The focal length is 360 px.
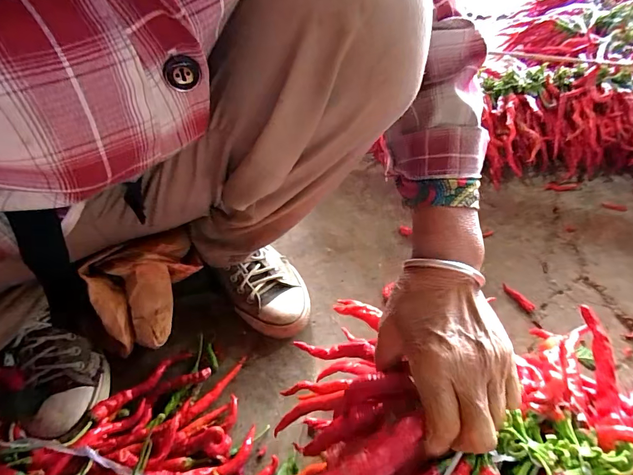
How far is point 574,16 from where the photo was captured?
85.0 centimetres

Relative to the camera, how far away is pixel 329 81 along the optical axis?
0.18 m

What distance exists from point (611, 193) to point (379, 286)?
48.7 centimetres

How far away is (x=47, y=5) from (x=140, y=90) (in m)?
0.04

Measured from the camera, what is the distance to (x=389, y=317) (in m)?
0.28

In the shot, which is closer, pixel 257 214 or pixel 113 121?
pixel 113 121

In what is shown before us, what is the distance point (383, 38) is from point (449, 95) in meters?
0.12

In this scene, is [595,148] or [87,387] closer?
[87,387]

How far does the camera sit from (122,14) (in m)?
0.13

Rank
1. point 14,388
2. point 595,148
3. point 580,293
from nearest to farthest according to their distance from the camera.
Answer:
point 14,388, point 580,293, point 595,148

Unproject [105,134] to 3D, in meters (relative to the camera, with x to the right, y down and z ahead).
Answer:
(-0.086, -0.042, 0.146)

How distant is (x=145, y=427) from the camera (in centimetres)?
35.7

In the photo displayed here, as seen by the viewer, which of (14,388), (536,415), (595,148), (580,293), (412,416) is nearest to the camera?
(412,416)

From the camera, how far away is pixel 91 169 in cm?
15.2

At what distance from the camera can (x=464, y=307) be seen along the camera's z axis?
0.849 feet

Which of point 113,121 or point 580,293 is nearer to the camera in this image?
point 113,121

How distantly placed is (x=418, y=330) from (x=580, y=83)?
658 mm

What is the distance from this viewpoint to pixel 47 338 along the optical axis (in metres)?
0.37

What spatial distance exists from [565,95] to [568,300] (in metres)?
0.38

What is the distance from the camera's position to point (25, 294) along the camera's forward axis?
0.33 m

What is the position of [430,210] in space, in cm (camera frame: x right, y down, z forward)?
(8.8, -2.1, 27.9)

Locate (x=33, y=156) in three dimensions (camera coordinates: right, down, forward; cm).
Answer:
(-10.5, -3.0, 13.3)

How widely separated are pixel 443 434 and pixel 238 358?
0.27 m
